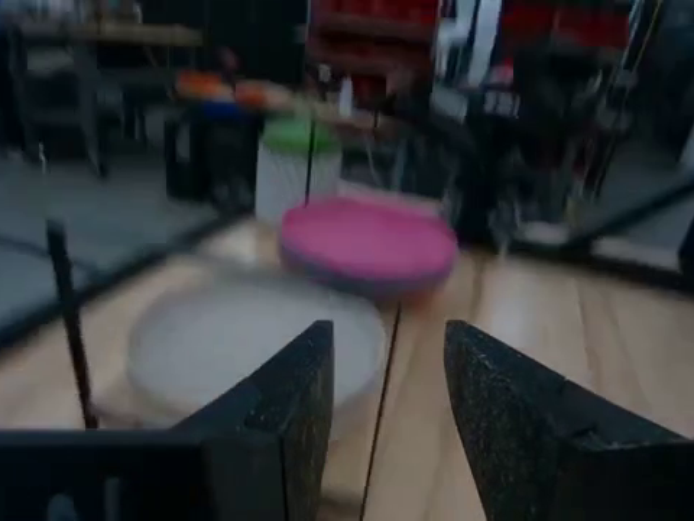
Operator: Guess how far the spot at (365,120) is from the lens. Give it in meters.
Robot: Approx. 3.342 m.
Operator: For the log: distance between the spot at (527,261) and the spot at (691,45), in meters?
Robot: Approx. 4.730 m.
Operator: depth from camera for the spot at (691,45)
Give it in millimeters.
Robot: Approx. 4099 mm.
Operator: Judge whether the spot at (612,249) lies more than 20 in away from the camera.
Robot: Yes.
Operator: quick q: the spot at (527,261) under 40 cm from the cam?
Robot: No.
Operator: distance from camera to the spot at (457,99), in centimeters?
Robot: Approx. 77.9 cm.
